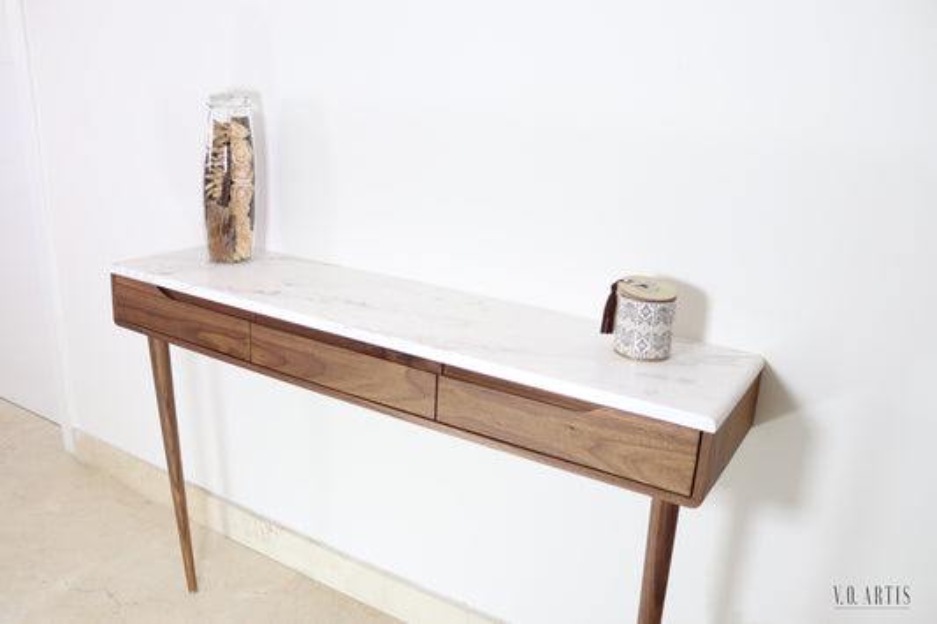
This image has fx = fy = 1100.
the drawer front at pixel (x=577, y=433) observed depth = 1.69 m
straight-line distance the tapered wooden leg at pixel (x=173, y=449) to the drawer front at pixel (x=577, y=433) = 1.07 m
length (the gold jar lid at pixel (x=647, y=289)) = 0.09 m
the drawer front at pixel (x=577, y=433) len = 0.40 m
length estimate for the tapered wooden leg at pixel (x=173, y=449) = 0.54 m
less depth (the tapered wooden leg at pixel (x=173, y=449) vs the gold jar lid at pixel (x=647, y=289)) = the gold jar lid
